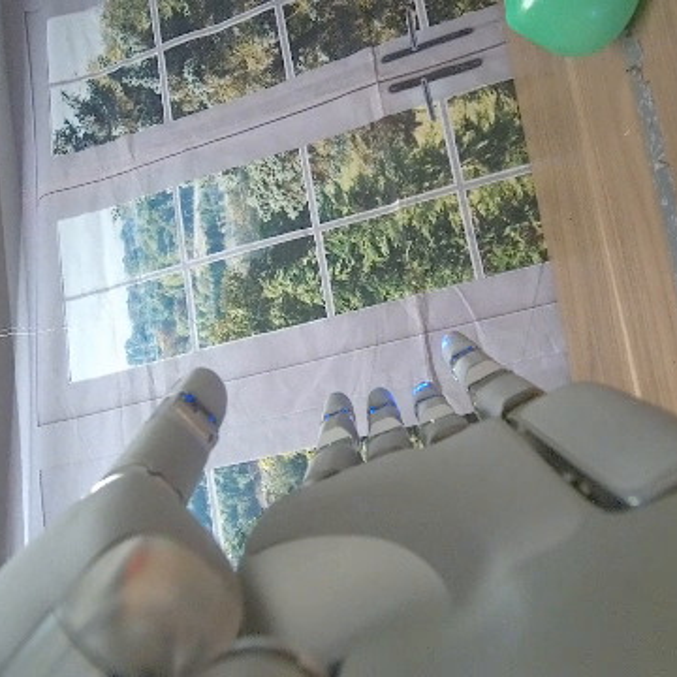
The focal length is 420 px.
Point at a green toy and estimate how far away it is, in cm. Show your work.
Location: (572, 27)
Edge pixels: (512, 28), (623, 28)
Apparent span = 623 − 512 = 111 px
Actual span ≈ 6.3 cm
Depth = focal length × actual span ÷ apparent span = 420 × 6.3 ÷ 111 = 23.8 cm
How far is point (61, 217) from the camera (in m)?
0.640
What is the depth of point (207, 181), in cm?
60.7
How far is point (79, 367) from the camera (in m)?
0.603
